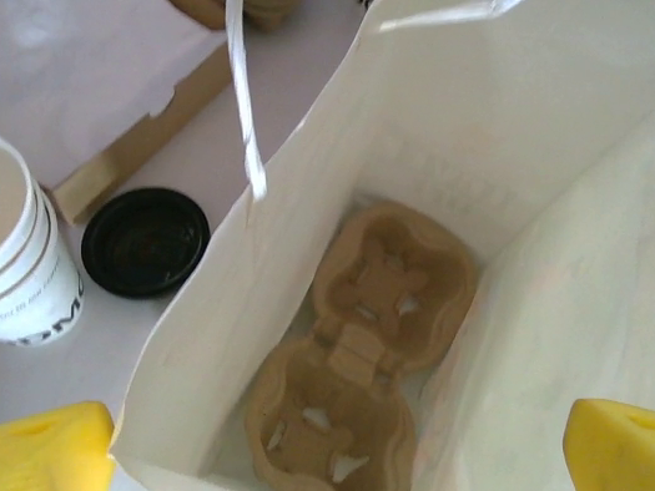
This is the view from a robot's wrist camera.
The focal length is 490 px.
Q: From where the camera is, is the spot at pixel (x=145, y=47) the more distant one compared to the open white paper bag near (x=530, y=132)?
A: Yes
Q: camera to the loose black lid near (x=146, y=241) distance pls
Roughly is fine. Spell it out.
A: Thirty-seven centimetres
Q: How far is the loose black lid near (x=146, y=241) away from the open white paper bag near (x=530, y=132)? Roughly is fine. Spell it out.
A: Twenty-seven centimetres
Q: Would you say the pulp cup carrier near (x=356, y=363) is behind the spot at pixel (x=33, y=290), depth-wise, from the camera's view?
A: Yes
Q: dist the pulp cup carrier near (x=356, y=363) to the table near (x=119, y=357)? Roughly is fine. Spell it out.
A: Sixteen centimetres
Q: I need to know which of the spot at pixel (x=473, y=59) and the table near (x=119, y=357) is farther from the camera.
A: The table near (x=119, y=357)
